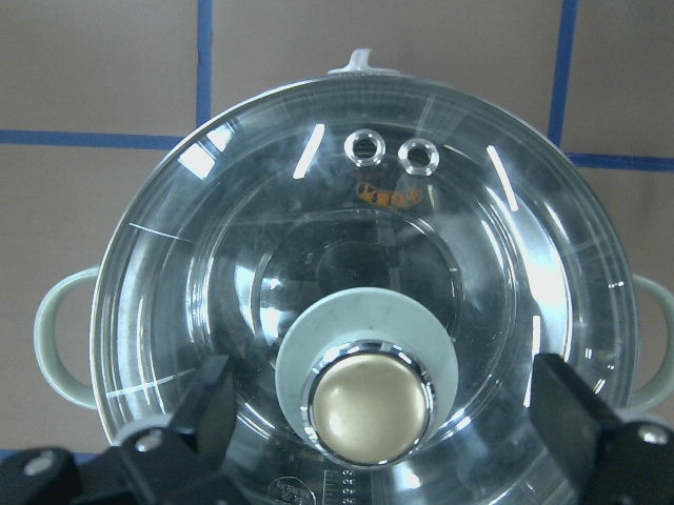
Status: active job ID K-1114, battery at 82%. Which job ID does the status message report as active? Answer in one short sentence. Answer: The active job ID is K-1114.
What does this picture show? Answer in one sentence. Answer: A top-down view of a round pot with two pale side handles and a clear lid, standing on a brownish tiled surface with blue lines, with dark gripper fingers in the foreground.
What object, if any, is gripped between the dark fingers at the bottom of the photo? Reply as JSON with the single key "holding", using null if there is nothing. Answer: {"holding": null}
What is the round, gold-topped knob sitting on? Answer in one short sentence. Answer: The knob is on the clear lid.
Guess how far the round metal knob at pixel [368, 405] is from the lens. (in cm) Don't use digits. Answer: thirteen centimetres
